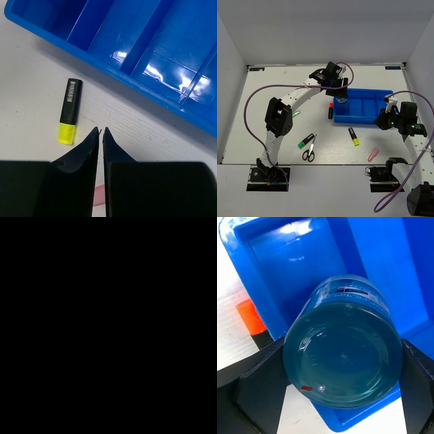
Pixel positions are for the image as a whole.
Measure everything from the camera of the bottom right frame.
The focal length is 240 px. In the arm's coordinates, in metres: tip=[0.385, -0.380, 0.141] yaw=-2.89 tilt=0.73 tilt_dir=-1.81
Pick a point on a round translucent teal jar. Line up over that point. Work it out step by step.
Round translucent teal jar: at (342, 351)
Spot straight below the gripper: (343, 343)
Gap right in the image: about -0.011 m
Gap up in the image: about 0.007 m, ignoring height (the point only appears below the landing spot because of the viewpoint)
Image right, in the arm's axes = (cos(yaw), sin(yaw)) = (cos(-2.89), sin(-2.89)) = (-0.969, -0.249)
Image up, in the arm's axes = (-sin(yaw), cos(yaw)) = (0.249, -0.969)
Move = gap right * image right + gap up * image up = -0.011 * (-0.969, -0.249) + 0.007 * (0.249, -0.969) = (0.012, -0.004) m
Goal = tip + move = (0.385, -0.380) + (0.012, -0.004) = (0.397, -0.384) m
Length of the move = sqrt(0.012^2 + (-0.004)^2) = 0.013 m
Lined up before moving (within 0.02 m)? 0.013 < 0.02, so yes
